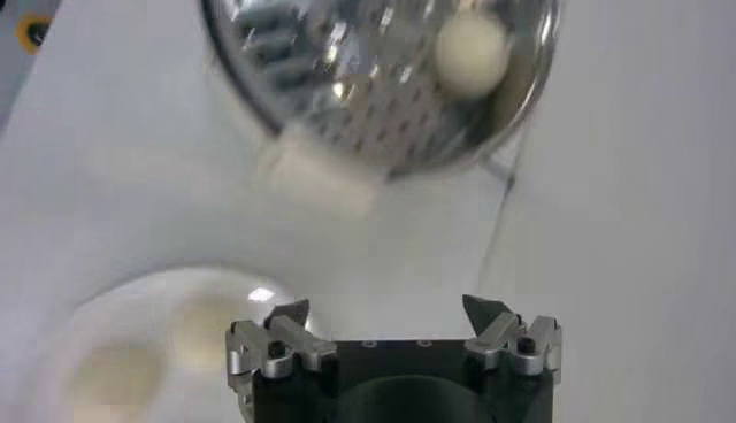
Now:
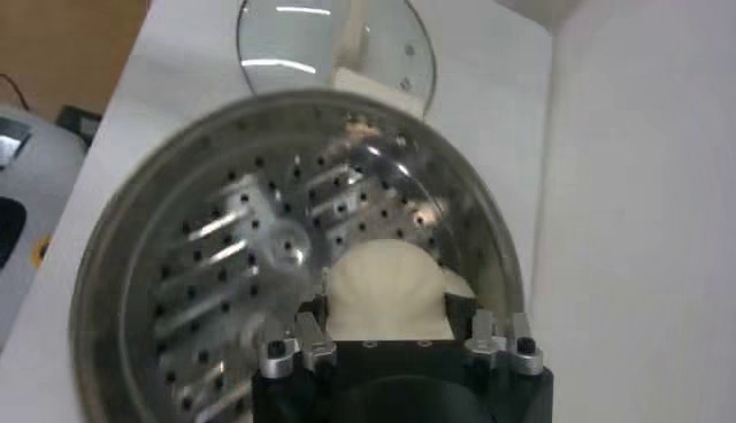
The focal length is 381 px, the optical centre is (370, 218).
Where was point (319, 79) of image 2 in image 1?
out of view
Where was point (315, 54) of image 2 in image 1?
out of view
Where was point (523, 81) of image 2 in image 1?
out of view
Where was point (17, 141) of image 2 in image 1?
out of view
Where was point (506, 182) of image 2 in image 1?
hidden
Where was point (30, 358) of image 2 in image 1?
[74, 49]
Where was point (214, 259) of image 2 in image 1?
out of view
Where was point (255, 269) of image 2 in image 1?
out of view
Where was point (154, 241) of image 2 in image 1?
out of view
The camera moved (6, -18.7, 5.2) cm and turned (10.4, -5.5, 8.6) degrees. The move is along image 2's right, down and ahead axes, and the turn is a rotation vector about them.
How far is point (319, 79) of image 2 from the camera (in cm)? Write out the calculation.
Match in image 1: out of view, so can't triangulate
Depth by eye: about 51.0 cm
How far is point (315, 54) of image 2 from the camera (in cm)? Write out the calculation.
Match in image 1: out of view, so can't triangulate
Depth by eye: about 51.5 cm
